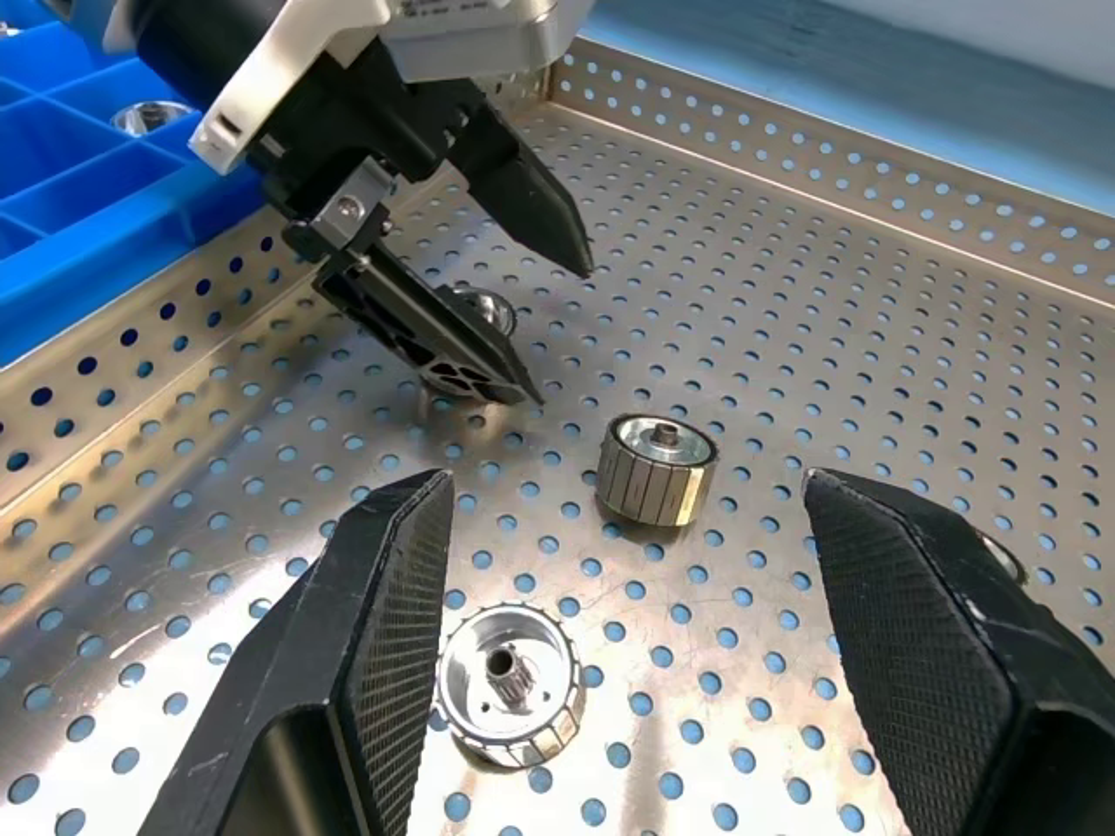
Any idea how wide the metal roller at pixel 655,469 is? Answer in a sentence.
The metal roller at pixel 655,469 is roughly 3.5 centimetres across.

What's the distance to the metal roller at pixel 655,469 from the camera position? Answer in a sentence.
The distance between the lens and the metal roller at pixel 655,469 is 20.8 centimetres.

